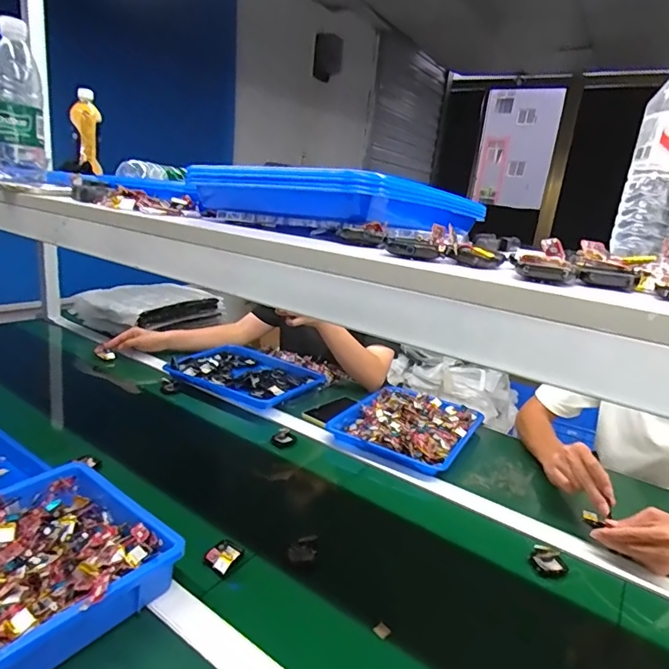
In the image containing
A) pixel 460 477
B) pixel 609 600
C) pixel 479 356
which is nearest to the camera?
pixel 479 356

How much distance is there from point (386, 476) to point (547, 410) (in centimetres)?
39.3

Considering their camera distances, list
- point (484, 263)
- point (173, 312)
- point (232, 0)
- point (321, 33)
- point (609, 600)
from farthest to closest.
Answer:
point (321, 33)
point (232, 0)
point (173, 312)
point (609, 600)
point (484, 263)

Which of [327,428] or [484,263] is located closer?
[484,263]

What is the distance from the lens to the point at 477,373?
1.601 m

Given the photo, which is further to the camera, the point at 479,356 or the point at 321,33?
the point at 321,33

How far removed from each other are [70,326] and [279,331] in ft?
1.962

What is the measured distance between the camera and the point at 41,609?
45.6 centimetres

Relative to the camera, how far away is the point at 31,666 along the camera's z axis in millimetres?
418

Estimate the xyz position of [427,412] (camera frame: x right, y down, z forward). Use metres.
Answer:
(0.199, 0.168, 1.021)

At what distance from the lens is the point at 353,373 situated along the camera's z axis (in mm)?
1144

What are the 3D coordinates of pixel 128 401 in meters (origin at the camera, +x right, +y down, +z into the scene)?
(-0.610, 0.199, 1.408)

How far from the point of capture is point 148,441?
1482 millimetres

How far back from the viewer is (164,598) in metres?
0.533

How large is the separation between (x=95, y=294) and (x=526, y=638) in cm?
140.0

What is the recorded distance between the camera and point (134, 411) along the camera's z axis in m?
1.435

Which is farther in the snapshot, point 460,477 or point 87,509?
point 460,477

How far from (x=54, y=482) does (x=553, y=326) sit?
633 millimetres

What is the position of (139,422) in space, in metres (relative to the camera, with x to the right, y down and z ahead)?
(-0.598, 0.271, 1.459)

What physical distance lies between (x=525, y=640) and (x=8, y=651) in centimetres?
107.4

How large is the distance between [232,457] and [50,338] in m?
0.652

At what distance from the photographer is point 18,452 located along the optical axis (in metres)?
0.760

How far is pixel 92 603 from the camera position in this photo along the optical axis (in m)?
0.445
